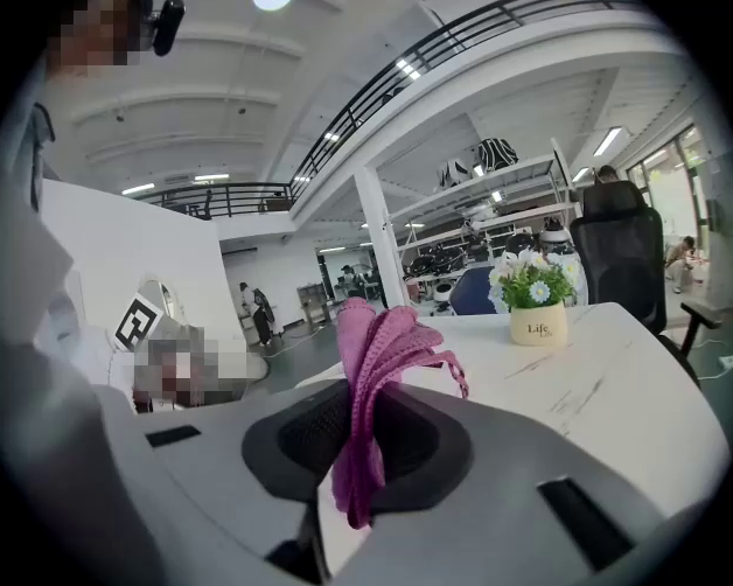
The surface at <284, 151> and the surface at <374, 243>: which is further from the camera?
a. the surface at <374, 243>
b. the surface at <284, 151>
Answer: b. the surface at <284, 151>
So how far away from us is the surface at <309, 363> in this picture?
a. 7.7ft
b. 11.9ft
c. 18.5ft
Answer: a. 7.7ft
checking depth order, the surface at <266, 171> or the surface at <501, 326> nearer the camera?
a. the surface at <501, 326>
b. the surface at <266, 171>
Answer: a. the surface at <501, 326>
